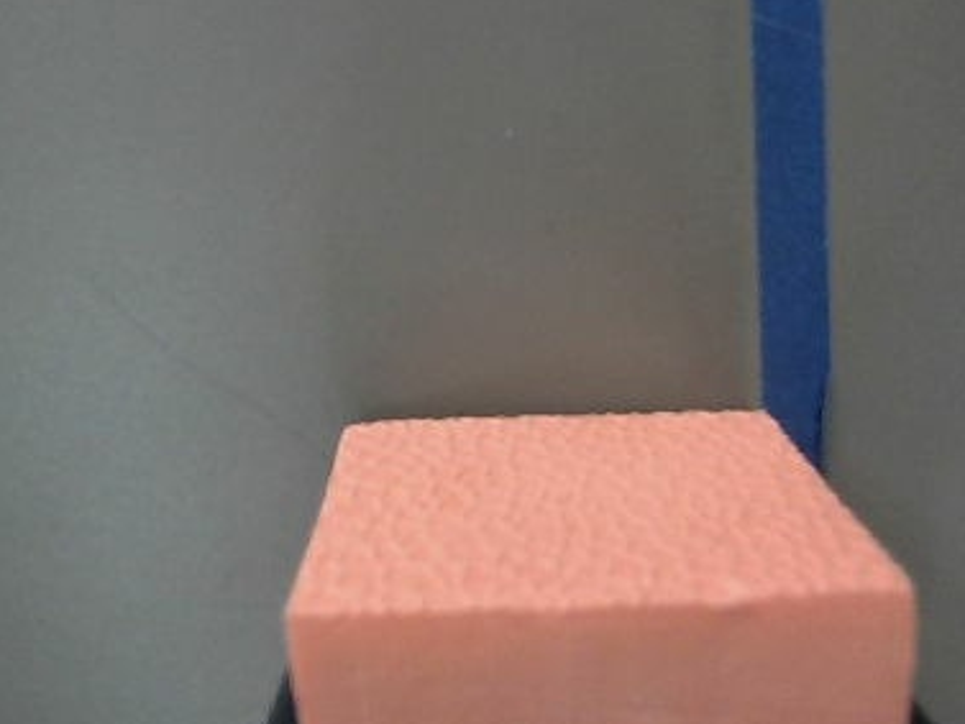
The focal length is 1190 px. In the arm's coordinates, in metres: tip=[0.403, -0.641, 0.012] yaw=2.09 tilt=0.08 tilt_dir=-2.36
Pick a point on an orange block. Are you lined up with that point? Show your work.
Orange block: at (590, 620)
Spot straight below the gripper: (576, 679)
Error right in the picture ~ 0.000 m
Error up in the picture ~ 0.023 m
Picture right, in the arm's axes = (cos(yaw), sin(yaw)) = (cos(2.09), sin(2.09)) = (-0.496, 0.868)
Picture up, in the arm's axes = (-sin(yaw), cos(yaw)) = (-0.868, -0.496)
Move = error right * picture right + error up * picture up = 0.000 * (-0.496, 0.868) + 0.023 * (-0.868, -0.496) = (-0.020, -0.011) m
Goal = tip + move = (0.403, -0.641) + (-0.020, -0.011) = (0.383, -0.652) m
Length of the move = sqrt((-0.020)**2 + (-0.011)**2) = 0.023 m
Lined up (within 0.02 m)? 0.023 >= 0.02, so no
